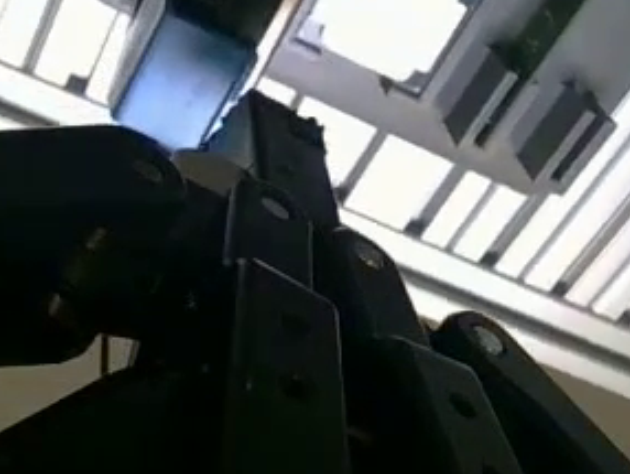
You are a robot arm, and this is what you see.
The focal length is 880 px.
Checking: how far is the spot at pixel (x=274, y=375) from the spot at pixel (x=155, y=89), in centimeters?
10 centimeters
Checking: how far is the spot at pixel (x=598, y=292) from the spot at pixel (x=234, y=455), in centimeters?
38 centimeters
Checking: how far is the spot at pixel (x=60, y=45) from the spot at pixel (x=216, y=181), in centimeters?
23 centimeters
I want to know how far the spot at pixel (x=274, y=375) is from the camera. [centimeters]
9 centimeters
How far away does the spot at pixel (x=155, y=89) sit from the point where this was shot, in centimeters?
18 centimeters
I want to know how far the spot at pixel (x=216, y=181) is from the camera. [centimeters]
13 centimeters
